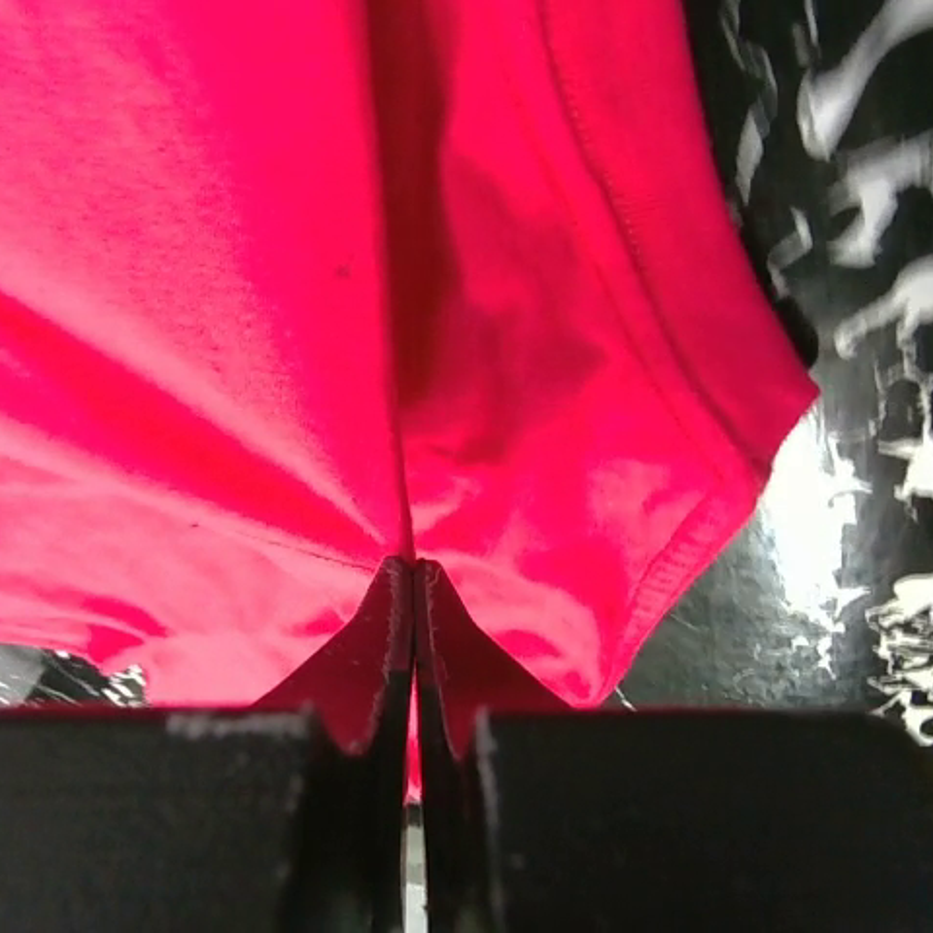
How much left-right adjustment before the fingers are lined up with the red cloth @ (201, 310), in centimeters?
4.4 centimeters left
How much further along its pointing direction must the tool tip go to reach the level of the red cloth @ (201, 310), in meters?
0.047 meters
